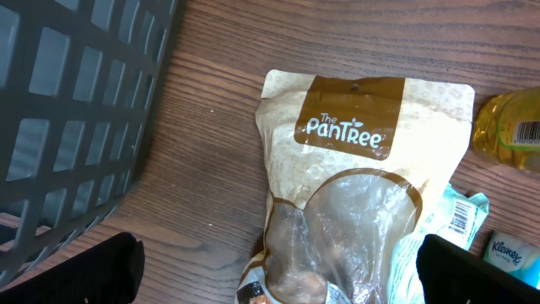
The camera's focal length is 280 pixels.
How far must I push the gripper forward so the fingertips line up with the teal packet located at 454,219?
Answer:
3.9in
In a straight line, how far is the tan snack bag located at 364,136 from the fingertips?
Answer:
5.1in
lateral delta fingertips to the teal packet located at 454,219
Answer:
right: 5.7in
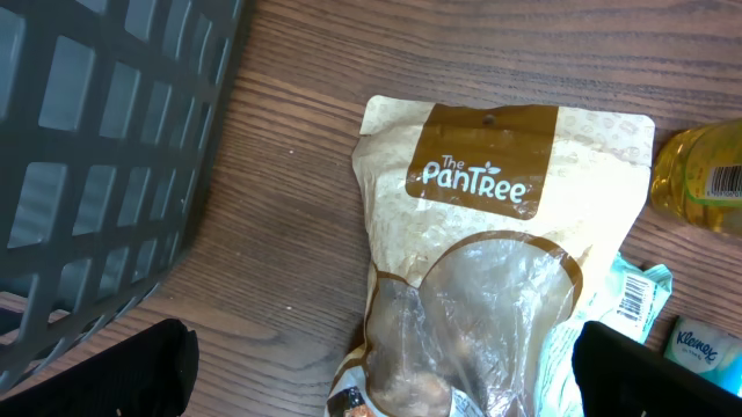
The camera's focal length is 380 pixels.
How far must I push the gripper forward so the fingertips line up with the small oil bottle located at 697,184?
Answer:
4.5in
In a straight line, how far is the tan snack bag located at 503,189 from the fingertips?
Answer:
5.0in
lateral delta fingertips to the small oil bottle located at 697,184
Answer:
right: 6.9in
